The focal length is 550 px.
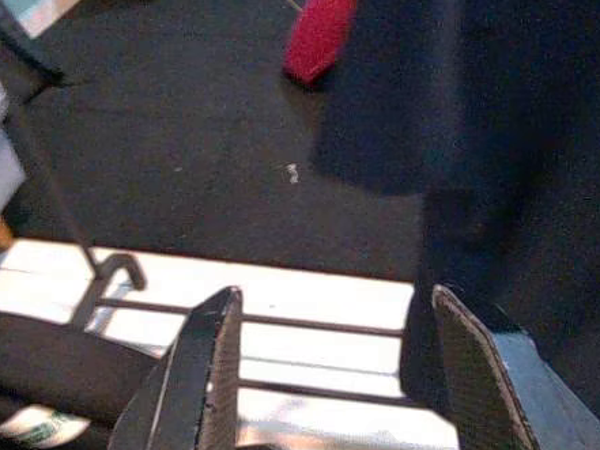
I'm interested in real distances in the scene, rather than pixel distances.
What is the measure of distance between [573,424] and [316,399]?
0.792 meters

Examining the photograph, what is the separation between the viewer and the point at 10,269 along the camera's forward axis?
0.983 metres

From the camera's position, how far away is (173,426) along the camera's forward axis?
7.4cm

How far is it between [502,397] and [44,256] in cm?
106.0

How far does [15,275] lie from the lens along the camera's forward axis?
97.4cm

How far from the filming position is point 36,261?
99.8 centimetres

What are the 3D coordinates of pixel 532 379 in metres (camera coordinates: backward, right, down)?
(-0.079, 0.034, 0.022)

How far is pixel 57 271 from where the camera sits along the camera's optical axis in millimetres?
983

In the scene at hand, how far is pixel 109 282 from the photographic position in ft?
2.925

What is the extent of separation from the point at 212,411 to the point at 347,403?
2.598 feet

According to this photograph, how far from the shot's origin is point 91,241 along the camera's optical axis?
103.6 centimetres

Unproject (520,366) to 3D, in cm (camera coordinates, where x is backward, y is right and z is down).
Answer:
(-8.1, 3.3, 2.1)

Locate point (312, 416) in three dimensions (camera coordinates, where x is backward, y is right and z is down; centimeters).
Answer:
(-81.1, 1.8, 28.5)

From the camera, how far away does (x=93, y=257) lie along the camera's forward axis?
843 millimetres

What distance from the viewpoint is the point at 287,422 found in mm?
803
